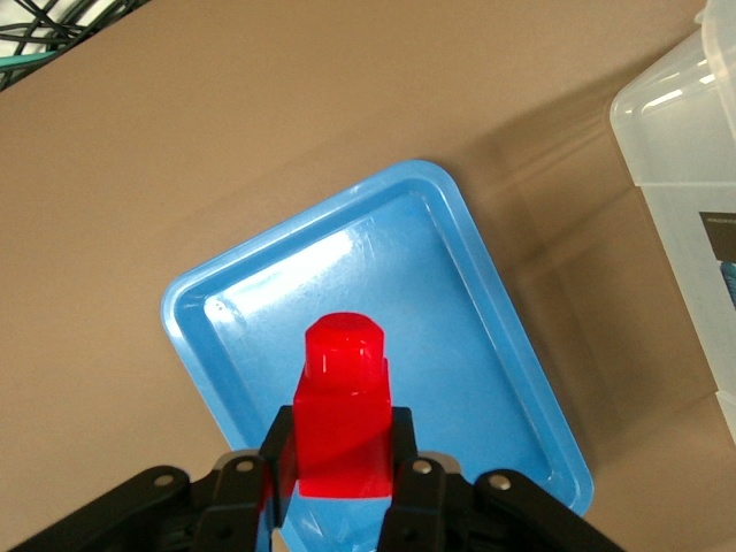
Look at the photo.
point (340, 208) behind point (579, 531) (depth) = 25.0 centimeters
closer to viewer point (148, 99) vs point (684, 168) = point (684, 168)
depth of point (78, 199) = 38.1 centimeters
